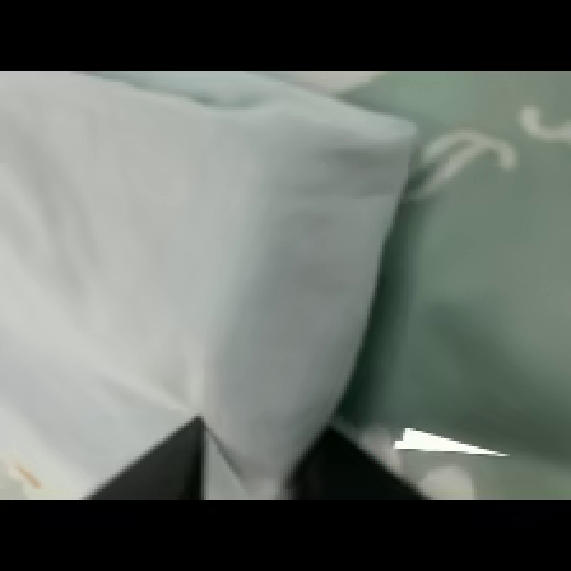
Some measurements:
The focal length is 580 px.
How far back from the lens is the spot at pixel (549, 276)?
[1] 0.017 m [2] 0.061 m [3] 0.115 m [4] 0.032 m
3
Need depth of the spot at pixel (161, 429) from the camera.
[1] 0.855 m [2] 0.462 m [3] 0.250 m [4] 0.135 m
3
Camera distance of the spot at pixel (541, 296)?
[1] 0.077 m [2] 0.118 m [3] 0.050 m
2
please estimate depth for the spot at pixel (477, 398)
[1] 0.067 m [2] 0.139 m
2
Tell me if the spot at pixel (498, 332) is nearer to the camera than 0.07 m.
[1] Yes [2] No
2
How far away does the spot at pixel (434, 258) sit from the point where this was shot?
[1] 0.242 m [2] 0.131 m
2
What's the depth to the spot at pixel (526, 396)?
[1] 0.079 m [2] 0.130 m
2
